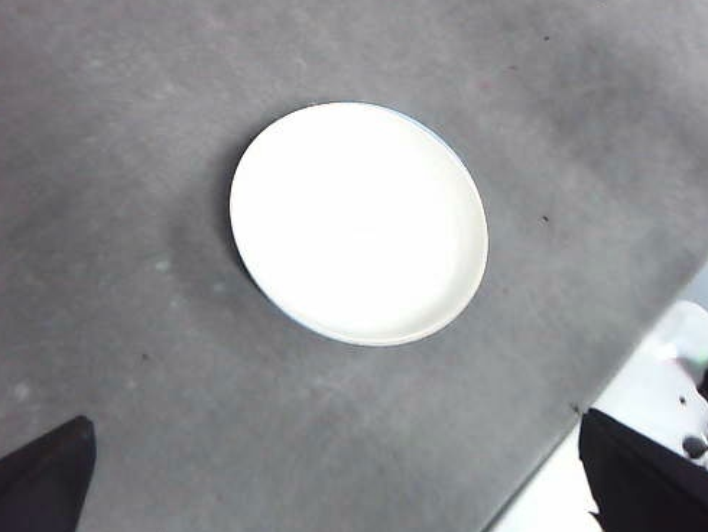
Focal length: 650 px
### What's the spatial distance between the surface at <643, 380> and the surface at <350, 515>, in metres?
0.262 m

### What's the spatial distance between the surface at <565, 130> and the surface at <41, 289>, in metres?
0.454 m

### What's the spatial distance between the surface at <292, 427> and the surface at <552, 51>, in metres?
0.421 m

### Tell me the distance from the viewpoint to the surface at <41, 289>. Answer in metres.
0.452 m

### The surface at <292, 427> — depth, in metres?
0.461 m

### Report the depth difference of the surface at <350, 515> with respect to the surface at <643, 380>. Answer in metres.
-0.082 m

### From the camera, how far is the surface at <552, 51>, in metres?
0.622 m

